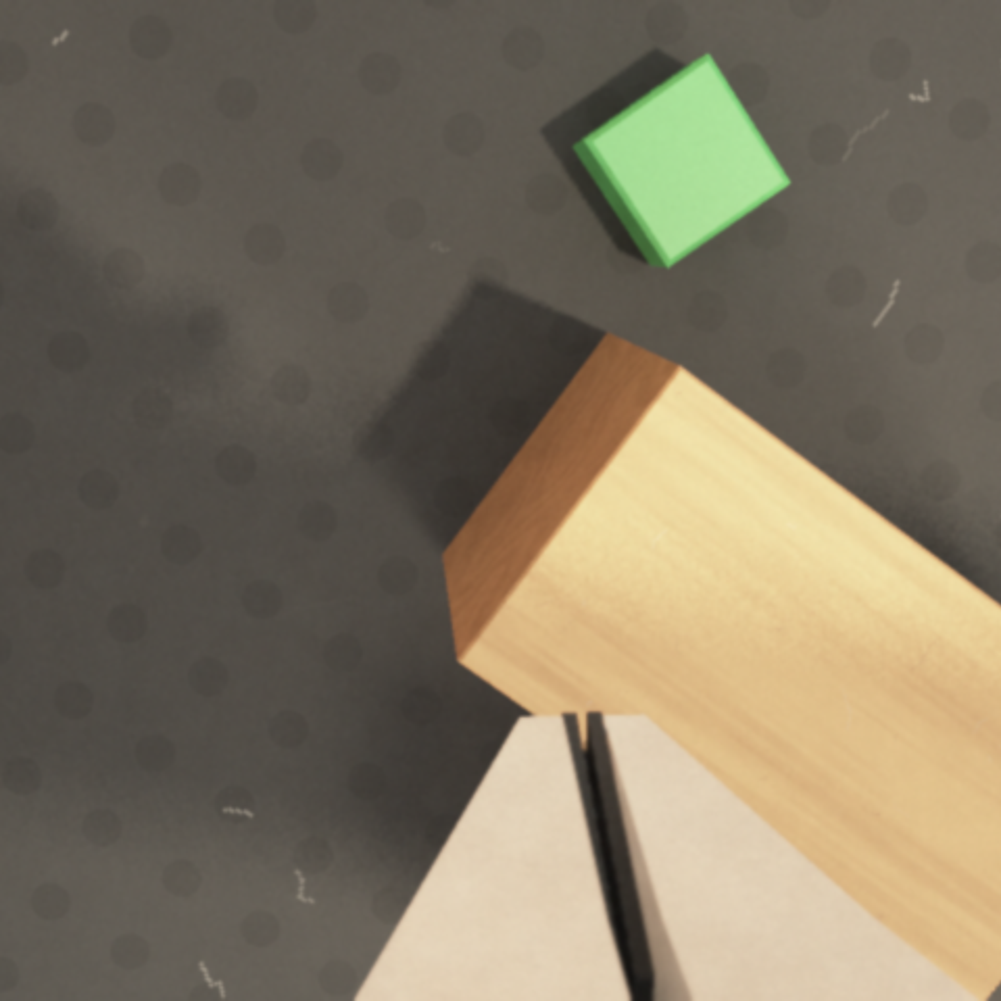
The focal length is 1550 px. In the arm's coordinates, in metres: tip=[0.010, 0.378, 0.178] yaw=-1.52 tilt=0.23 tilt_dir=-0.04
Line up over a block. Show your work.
Block: at (799, 662)
Spot straight below the gripper: (465, 439)
Gap right in the image ~ 0.047 m
Gap up in the image ~ -0.024 m
Image right, in the arm's axes = (cos(yaw), sin(yaw)) = (cos(-1.52), sin(-1.52)) = (0.051, -0.999)
Image up, in the arm's axes = (-sin(yaw), cos(yaw)) = (0.999, 0.051)
Move = gap right * image right + gap up * image up = 0.047 * (0.051, -0.999) + (-0.024) * (0.999, 0.051) = (-0.022, -0.048) m
Goal = tip + move = (0.010, 0.378) + (-0.022, -0.048) = (-0.012, 0.330) m
Distance to move = sqrt((-0.022)**2 + (-0.048)**2) = 0.053 m
Lined up to begin with (within 0.02 m)? 0.053 >= 0.02, so no
